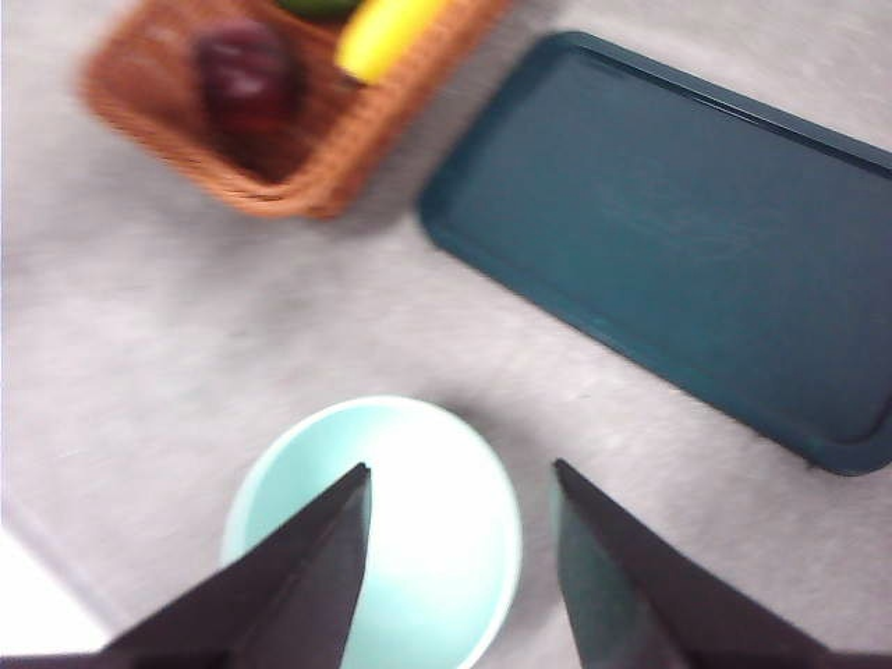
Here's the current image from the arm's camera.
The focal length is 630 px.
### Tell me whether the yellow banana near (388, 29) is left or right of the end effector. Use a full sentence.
Relative to my fingers, the yellow banana near (388, 29) is on my left.

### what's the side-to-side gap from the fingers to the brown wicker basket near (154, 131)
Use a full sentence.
Centering the tool tip on the brown wicker basket near (154, 131) calls for a sideways translation of 6.5 in left.

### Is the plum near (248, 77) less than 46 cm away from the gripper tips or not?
Yep.

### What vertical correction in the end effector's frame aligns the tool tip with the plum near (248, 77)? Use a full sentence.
The gripper's vertical error to the plum near (248, 77), expressed in its own frame, is 3.1 in up.

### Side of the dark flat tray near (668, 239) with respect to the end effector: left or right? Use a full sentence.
Horizontally, the dark flat tray near (668, 239) is offset from the gripper to the right.

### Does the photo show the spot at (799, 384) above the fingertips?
Yep.

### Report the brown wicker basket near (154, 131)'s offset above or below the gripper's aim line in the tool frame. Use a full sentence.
The gripper's vertical error to the brown wicker basket near (154, 131), expressed in its own frame, is 2.0 in up.

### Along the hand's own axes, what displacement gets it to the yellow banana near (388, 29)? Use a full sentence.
The hand-frame displacement from the fingertips to the yellow banana near (388, 29) is 1.5 in left, 4.0 in up and 11.2 in forward.

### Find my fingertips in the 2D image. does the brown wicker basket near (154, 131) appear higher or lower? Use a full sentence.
In the 2D image, the brown wicker basket near (154, 131) appears higher than the fingertips.

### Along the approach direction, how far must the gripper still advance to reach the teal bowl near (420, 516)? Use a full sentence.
To be level with the teal bowl near (420, 516), the gripper must still advance 5.9 in.

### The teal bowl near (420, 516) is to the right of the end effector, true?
Nope.

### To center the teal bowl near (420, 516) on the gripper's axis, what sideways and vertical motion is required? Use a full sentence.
The sideways and vertical offset from the gripper's axis to the teal bowl near (420, 516) is 0.7 in left and 4.8 in down.

